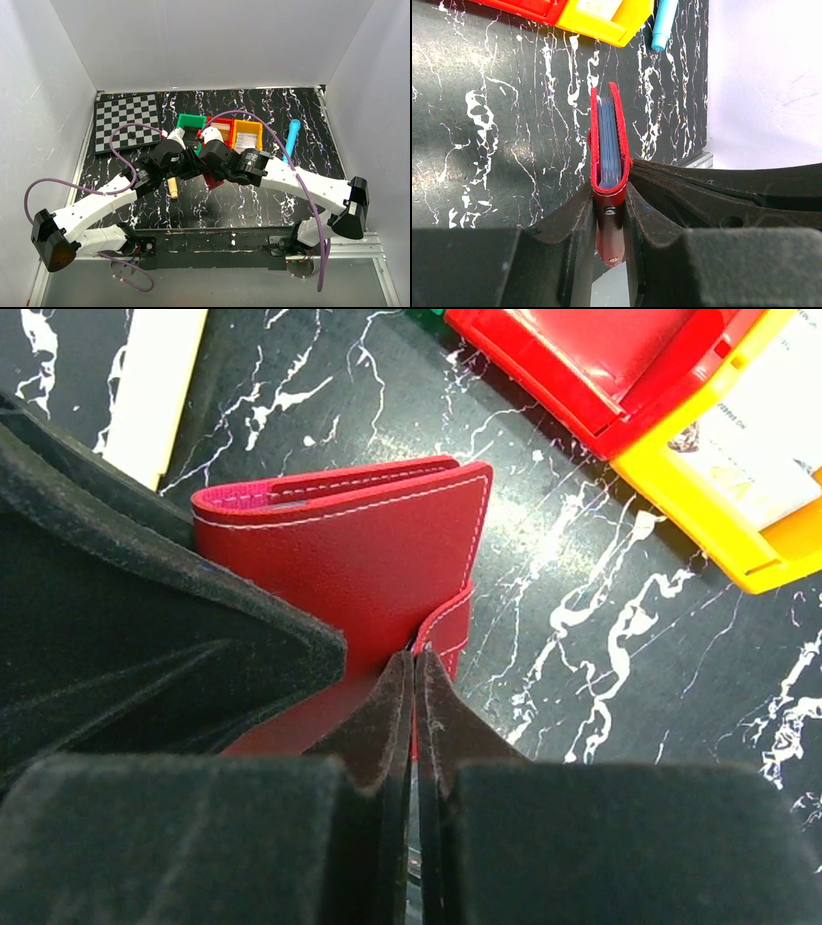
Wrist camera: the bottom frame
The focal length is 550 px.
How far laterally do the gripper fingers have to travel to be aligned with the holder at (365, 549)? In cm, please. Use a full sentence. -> In the left-right direction, the holder at (365, 549) is displaced from the claw by 1.1 centimetres to the left.
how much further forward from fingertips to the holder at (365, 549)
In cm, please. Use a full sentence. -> Along the gripper's pointing direction, the holder at (365, 549) lies ahead of the fingertips by 0.5 centimetres.
